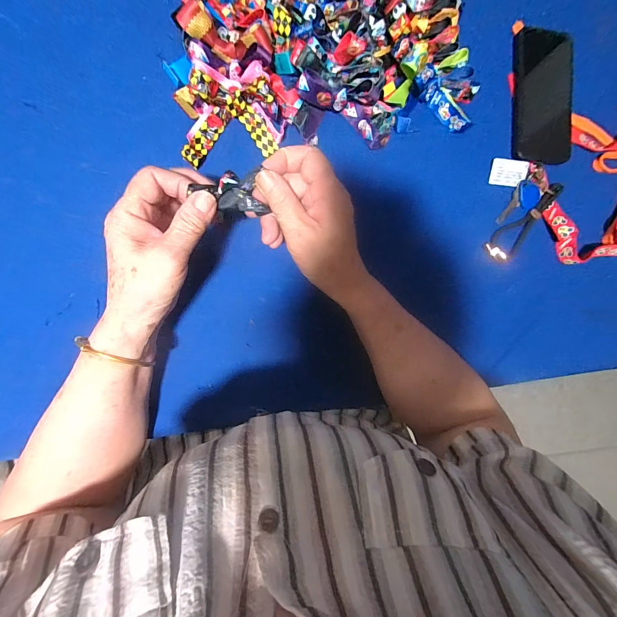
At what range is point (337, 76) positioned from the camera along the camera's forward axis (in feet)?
1.064

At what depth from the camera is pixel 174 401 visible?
1.092ft

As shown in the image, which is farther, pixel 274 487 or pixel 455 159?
pixel 455 159

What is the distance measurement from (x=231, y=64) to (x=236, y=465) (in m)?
0.378

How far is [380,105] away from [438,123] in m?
0.081

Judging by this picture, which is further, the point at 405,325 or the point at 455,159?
the point at 455,159

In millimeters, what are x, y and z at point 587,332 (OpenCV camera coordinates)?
(381, 33, 407)

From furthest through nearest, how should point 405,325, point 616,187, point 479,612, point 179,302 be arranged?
1. point 616,187
2. point 179,302
3. point 405,325
4. point 479,612

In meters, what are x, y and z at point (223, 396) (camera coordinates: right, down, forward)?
(-0.097, 0.101, 0.341)

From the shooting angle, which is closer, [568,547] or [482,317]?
[568,547]

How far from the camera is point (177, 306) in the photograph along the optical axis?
0.329 meters

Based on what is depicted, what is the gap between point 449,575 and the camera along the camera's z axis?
0.514 feet

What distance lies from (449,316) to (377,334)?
141 mm

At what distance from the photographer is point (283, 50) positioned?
324 millimetres

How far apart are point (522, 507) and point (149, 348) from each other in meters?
0.323

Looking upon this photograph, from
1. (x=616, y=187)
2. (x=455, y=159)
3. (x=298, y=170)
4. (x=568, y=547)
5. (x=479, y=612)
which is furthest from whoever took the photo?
(x=616, y=187)

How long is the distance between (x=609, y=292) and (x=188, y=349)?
57.2cm

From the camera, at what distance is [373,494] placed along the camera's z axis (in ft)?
0.617

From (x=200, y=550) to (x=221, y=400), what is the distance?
0.612 feet

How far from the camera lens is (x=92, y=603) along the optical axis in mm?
148

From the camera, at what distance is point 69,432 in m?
0.257

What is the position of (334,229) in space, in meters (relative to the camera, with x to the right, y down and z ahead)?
(0.022, -0.067, 0.254)

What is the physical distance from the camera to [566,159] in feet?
1.265
